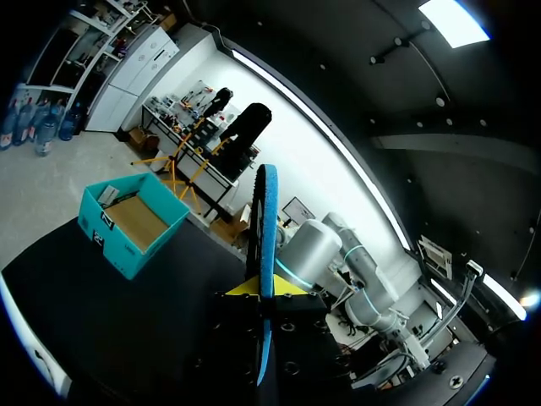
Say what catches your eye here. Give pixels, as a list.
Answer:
- insole (268, 227)

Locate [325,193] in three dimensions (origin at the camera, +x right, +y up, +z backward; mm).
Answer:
(1120, 276, -3396)

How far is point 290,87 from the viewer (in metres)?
2.483

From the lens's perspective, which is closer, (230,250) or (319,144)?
(230,250)

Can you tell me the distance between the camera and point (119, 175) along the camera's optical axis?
67.56 inches

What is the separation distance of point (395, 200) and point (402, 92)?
2300mm

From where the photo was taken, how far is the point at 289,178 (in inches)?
129.19

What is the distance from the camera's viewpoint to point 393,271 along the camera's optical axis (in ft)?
13.440

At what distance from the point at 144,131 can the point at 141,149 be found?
367mm

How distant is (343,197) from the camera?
11.309 feet

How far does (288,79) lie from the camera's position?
2.458 meters

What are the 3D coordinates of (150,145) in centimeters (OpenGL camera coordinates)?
(-228.5, 117.8, -273.2)

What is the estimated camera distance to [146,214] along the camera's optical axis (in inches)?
27.34

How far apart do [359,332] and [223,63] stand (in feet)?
22.530

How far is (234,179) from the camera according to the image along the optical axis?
2.752 metres

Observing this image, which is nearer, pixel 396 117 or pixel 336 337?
pixel 396 117

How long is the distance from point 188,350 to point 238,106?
11.240 feet

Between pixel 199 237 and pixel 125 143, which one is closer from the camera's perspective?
pixel 199 237
